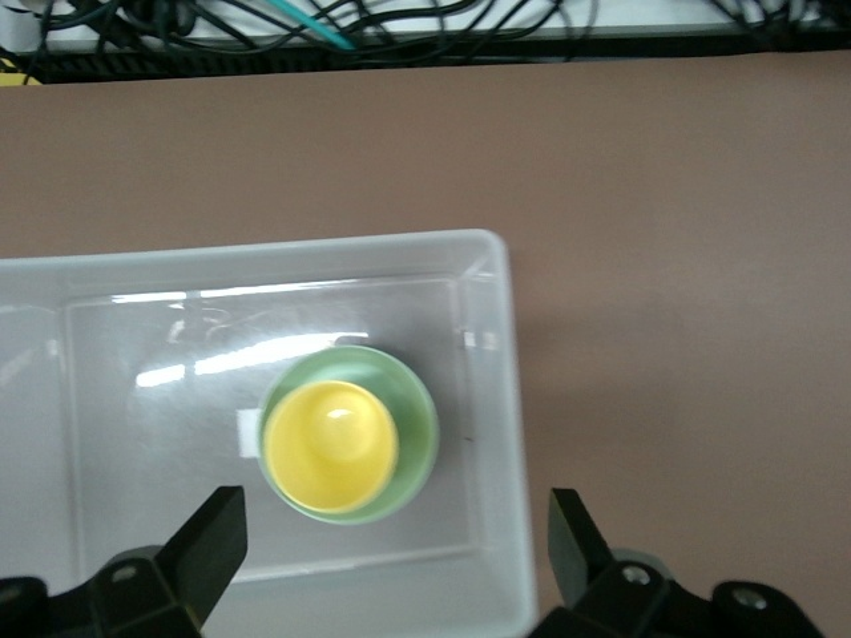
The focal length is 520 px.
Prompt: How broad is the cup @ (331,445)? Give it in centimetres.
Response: I'd say 8.0 centimetres.

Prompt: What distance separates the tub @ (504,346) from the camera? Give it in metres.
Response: I'd estimate 0.306 metres.

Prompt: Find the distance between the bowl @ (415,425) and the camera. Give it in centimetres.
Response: That's 34.8 centimetres.

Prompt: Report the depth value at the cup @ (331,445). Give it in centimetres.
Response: Roughly 34.3 centimetres.

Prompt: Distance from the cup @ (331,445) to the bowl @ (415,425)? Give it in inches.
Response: I get 2.3 inches.

